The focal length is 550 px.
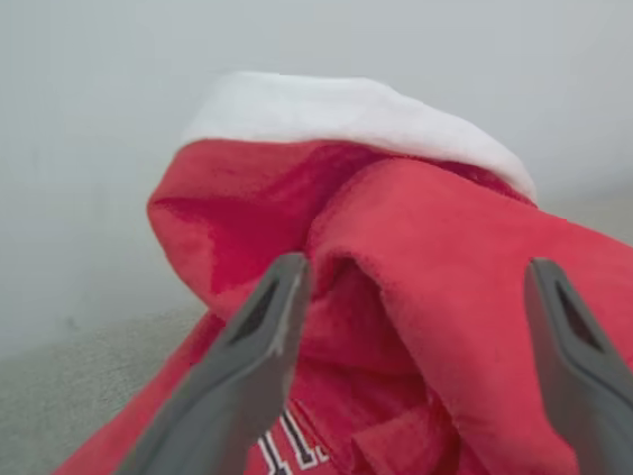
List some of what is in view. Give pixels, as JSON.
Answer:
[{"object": "clothing", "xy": [433, 327]}]

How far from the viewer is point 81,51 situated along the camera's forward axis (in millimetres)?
342

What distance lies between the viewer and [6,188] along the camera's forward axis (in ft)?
1.195

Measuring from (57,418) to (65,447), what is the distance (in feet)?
0.055

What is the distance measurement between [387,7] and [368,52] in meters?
0.036

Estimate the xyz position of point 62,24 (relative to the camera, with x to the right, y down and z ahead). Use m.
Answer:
(-0.141, -0.120, 0.331)

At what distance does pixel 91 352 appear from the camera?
25.2 cm

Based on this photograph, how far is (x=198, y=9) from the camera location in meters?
0.356

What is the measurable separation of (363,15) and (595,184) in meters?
0.388

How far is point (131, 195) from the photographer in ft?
1.312

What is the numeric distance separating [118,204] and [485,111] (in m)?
0.319

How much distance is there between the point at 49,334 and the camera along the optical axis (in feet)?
1.399

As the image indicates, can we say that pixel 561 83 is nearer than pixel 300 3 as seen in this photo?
No

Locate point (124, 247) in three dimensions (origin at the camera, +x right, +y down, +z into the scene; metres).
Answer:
(-0.135, 0.007, 0.417)

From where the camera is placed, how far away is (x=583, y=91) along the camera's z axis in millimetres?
536

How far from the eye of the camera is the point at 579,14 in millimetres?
480

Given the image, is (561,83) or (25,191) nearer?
(25,191)
